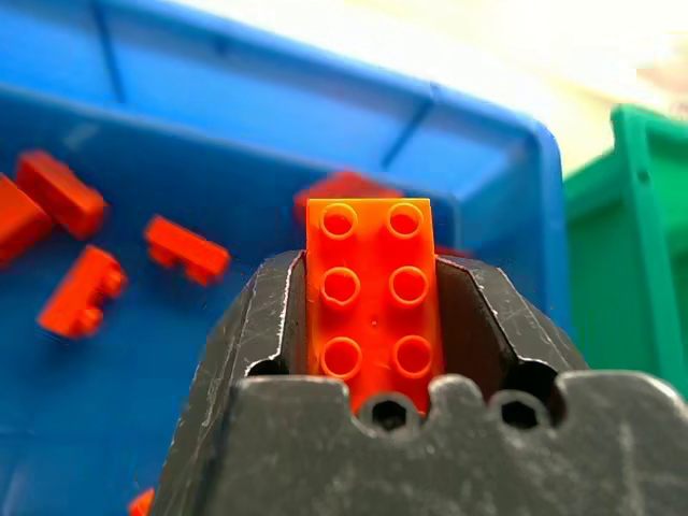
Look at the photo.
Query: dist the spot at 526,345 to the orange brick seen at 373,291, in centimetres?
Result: Approx. 3.5 cm
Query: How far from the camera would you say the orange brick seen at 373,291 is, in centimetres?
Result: Approx. 9.0 cm
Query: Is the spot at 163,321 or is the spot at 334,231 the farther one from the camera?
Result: The spot at 163,321
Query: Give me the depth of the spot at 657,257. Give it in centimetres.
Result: Approx. 15.9 cm
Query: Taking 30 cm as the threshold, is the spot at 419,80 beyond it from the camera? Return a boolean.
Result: False
